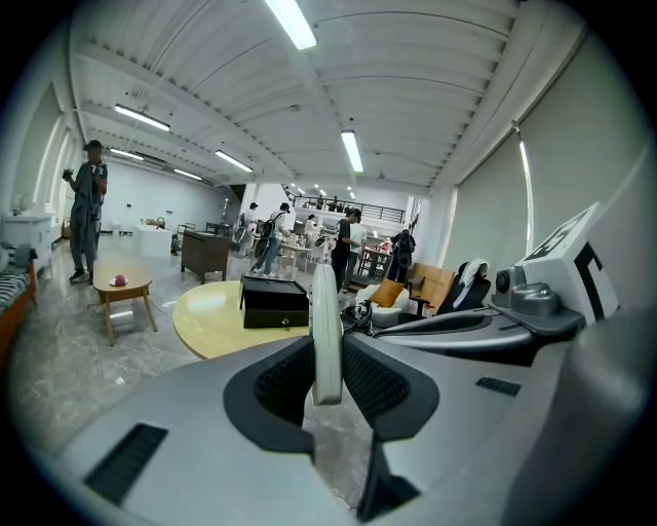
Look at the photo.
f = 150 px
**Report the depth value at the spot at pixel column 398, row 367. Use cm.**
That's 6 cm.

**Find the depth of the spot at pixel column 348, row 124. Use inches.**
About 82 in from the camera.

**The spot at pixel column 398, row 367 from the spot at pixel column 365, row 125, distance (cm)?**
Looks like 308 cm.

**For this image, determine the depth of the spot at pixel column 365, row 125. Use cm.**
Approximately 204 cm.

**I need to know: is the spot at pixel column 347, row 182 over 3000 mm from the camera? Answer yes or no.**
Yes.

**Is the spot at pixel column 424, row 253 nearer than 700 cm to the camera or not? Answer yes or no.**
Yes.

